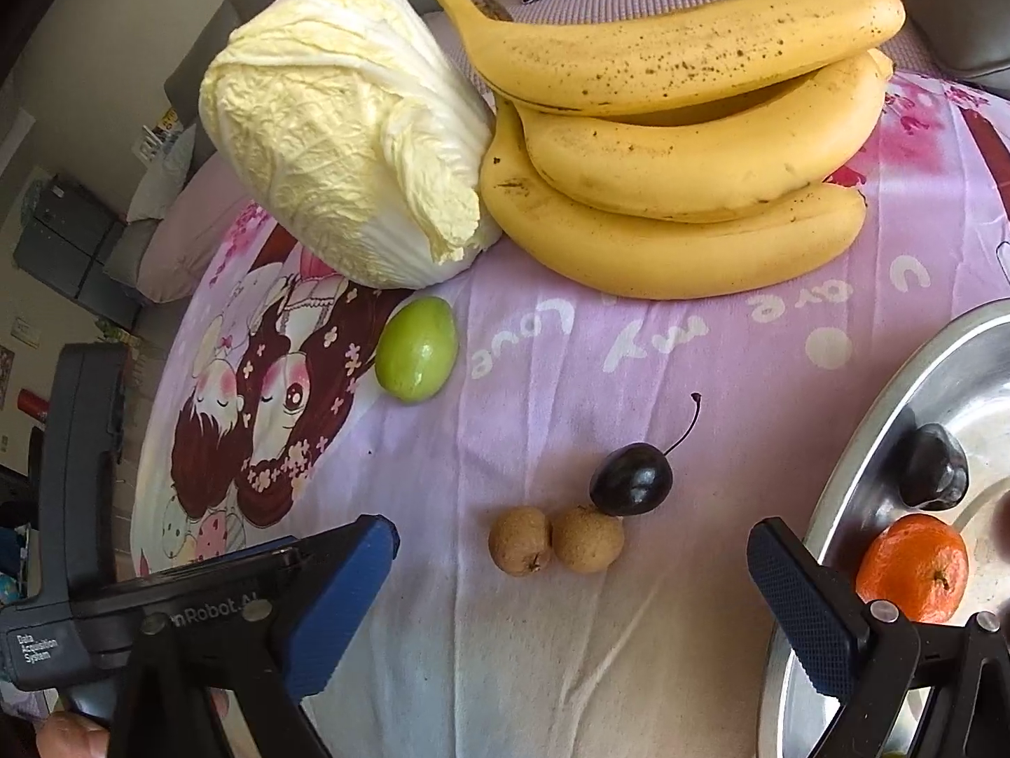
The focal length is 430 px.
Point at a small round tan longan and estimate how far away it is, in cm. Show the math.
Position in the image: (587, 539)
Edges: (551, 539), (623, 539)
Size in the image = 623 − 551 = 72 px
Physical size ≈ 2.5 cm
Distance = focal length × physical size / size in the image = 430 × 2.5 / 72 = 14.9 cm
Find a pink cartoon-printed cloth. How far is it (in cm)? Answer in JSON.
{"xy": [482, 687], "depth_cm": 14.7}
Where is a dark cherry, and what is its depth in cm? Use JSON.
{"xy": [634, 478], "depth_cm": 13.7}
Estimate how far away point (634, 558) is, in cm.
14.6
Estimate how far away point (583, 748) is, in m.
0.124
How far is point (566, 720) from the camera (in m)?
0.131
